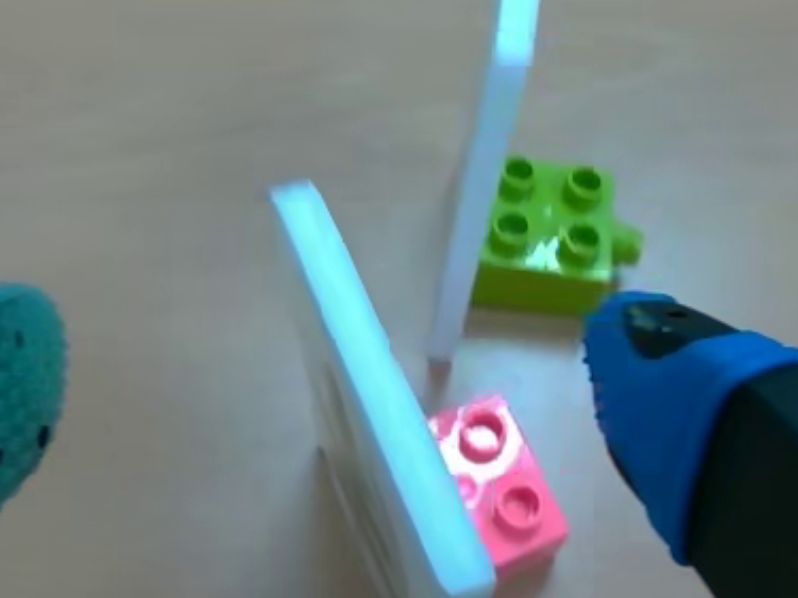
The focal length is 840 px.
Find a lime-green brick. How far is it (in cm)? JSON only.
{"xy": [556, 250], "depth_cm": 19.8}
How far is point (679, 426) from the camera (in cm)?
10.2
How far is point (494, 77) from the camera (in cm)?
12.4
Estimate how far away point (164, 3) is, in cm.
28.2
